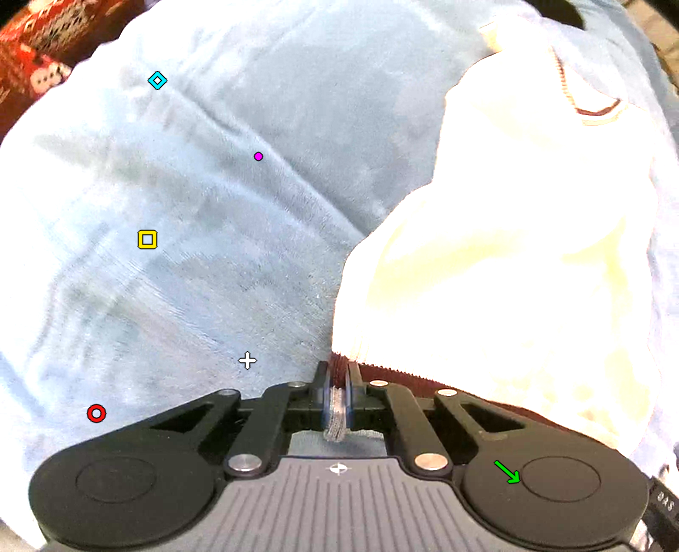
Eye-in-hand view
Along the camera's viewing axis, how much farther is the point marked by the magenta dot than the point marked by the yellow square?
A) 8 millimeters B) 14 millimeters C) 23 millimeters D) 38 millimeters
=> D
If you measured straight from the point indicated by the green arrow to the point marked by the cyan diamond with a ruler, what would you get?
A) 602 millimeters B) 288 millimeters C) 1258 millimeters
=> B
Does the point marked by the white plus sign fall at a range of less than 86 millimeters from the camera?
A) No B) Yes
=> A
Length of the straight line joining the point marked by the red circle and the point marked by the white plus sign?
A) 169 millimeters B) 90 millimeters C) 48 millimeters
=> B
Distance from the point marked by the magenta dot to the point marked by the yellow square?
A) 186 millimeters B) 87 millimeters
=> B
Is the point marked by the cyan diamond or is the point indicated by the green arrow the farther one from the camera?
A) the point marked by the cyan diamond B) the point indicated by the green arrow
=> A
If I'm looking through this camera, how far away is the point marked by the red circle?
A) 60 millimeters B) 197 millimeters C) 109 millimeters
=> C
